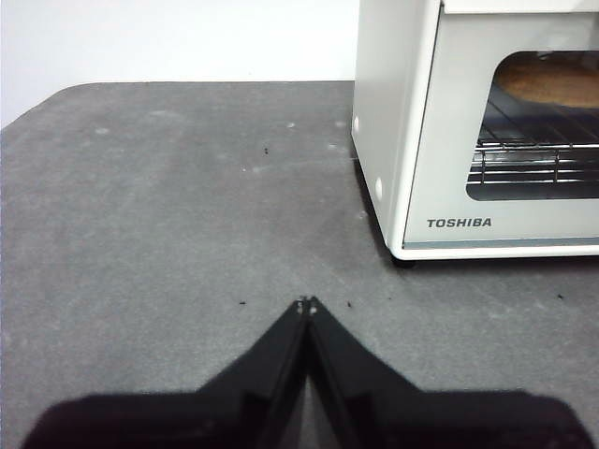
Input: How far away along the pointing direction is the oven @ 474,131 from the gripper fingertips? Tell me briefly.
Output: Looking down the gripper's axis, the fingertips are behind the oven @ 474,131 by 0.130 m.
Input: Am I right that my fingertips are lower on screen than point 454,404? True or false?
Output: False.
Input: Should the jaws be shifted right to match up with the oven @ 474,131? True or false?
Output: true
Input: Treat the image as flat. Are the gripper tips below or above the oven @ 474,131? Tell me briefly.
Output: The gripper tips appear below the oven @ 474,131 in the image.
